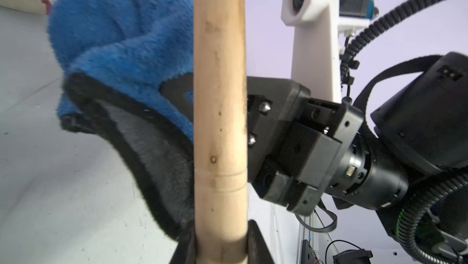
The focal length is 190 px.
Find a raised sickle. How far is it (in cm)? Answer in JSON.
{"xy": [220, 105], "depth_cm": 7.1}
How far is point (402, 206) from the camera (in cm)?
14.3
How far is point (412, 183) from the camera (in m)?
0.139
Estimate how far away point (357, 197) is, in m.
0.147
